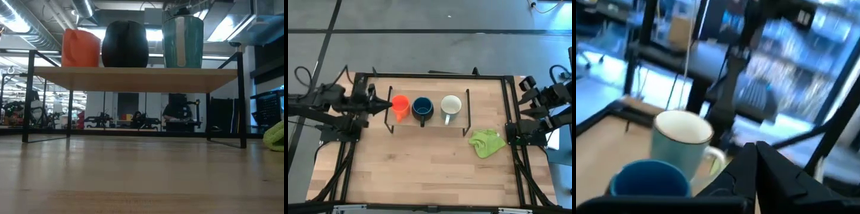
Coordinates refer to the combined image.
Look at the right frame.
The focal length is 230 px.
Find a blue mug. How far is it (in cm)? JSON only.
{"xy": [651, 181], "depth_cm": 30.0}
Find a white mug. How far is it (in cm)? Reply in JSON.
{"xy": [683, 134], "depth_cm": 35.0}
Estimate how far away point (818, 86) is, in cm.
358.6
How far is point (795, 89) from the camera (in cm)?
365.0
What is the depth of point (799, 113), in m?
3.77
